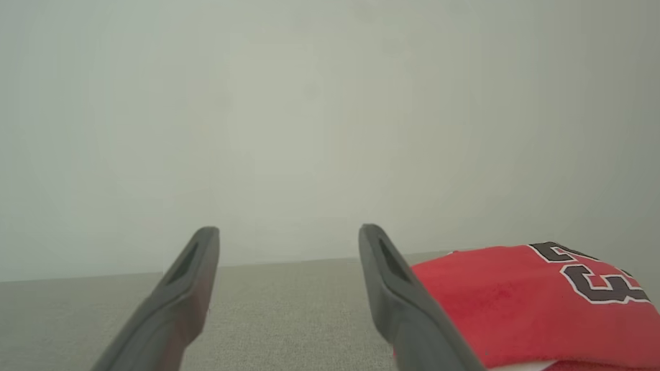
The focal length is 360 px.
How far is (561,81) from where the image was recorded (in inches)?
24.36

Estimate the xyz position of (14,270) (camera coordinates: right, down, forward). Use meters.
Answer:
(-0.677, 0.179, 0.678)

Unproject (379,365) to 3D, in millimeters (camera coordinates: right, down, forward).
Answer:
(42, 152, 286)

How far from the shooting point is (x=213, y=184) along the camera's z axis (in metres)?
0.648

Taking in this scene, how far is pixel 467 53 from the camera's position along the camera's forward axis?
611 mm

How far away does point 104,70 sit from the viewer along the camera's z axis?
61.3 centimetres

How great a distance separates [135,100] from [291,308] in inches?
19.03

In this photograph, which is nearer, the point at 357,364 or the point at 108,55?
the point at 357,364

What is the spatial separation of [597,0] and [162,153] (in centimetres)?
75.5

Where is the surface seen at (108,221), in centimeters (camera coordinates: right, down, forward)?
(-43.9, 7.0, 66.1)

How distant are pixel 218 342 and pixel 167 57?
499mm

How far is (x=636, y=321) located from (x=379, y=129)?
0.442 m

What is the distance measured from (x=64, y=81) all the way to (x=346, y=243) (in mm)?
592

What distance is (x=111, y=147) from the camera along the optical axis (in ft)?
2.086

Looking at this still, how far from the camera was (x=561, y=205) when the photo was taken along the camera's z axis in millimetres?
656

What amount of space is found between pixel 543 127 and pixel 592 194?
15.4 cm

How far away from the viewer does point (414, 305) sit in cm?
8.0

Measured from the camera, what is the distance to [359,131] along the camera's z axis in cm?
63.2

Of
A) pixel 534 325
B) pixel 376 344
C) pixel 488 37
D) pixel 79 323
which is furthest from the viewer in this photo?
pixel 488 37

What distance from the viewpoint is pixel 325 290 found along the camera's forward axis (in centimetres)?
42.0

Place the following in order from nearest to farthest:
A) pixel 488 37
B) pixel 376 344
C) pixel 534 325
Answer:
pixel 534 325 → pixel 376 344 → pixel 488 37

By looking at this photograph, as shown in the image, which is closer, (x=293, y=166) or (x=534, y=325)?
(x=534, y=325)

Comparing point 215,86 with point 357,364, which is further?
point 215,86
